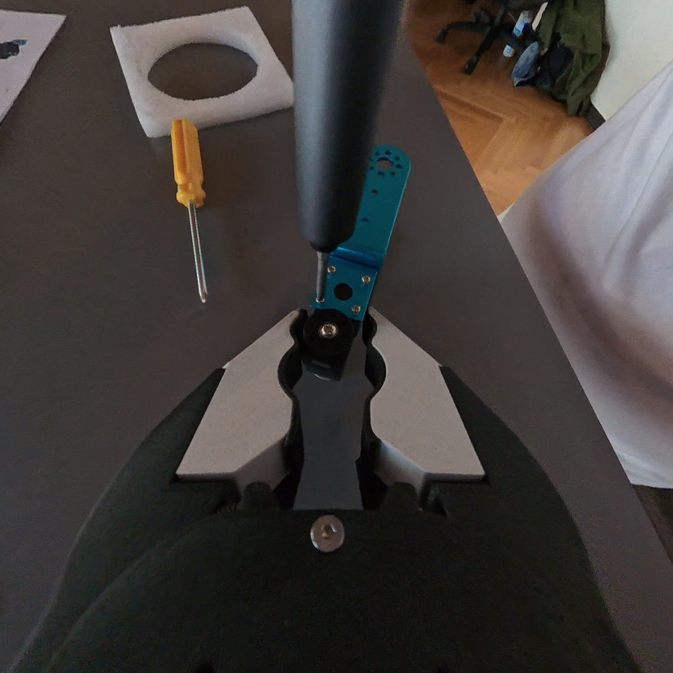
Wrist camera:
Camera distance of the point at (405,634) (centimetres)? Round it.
about 4 centimetres

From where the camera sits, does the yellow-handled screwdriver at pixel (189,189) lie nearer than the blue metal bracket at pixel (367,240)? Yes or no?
no

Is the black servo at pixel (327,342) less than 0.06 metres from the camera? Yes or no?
no

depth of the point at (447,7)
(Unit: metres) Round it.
about 2.30 metres

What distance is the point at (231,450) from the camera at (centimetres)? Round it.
about 7 centimetres

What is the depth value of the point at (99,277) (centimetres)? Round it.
about 17 centimetres

